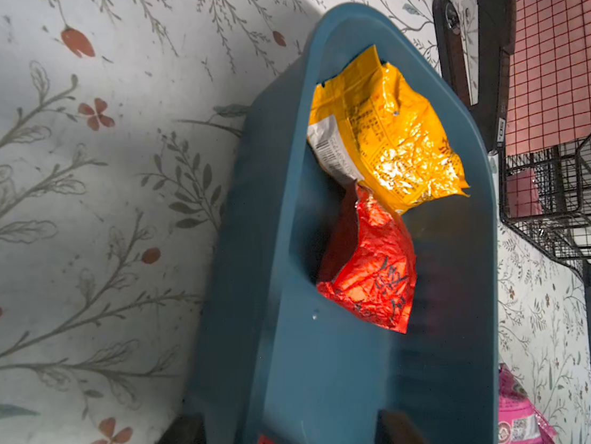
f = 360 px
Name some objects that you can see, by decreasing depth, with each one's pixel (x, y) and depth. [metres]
1. red package: [367, 267]; 0.176 m
2. yellow foil packet: [367, 126]; 0.176 m

